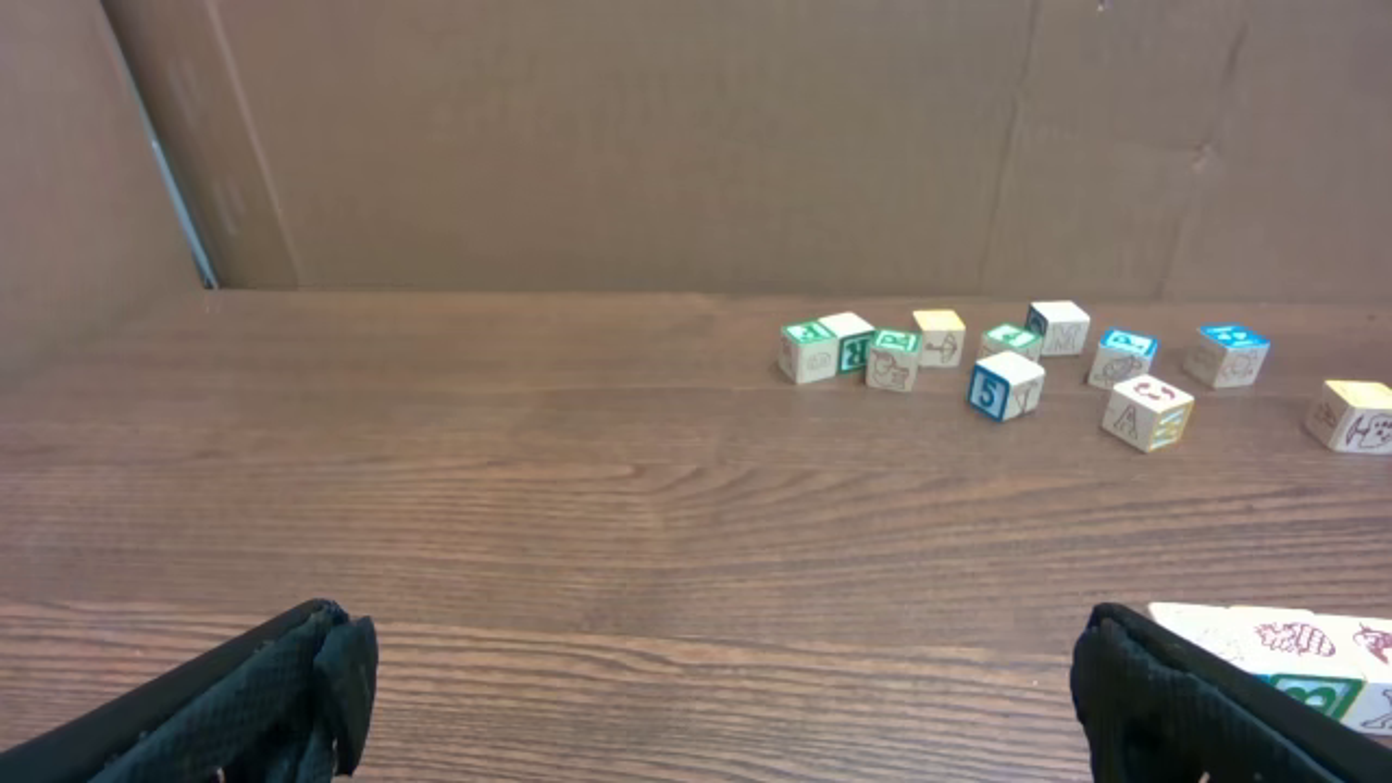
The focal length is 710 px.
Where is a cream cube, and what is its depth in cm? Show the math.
Pixel: (1351, 409)
Edge pixels: (1348, 381), (1348, 451)
Size in the image = 451 - 381 = 70 px
True size ~ 3.9 cm
Depth = focal length * true size / size in the image = 710 * 3.9 / 70 = 39.6 cm
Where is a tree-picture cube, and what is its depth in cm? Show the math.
Pixel: (1225, 359)
Edge pixels: (1212, 387), (1240, 325)
Size in the image = sqrt((1240 - 1212)**2 + (387 - 325)**2) = 68 px
True size ~ 4.3 cm
Depth = focal length * true size / size in the image = 710 * 4.3 / 68 = 44.9 cm
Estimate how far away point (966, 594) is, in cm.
31.5
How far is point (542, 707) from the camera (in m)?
0.27
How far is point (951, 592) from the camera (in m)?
0.32
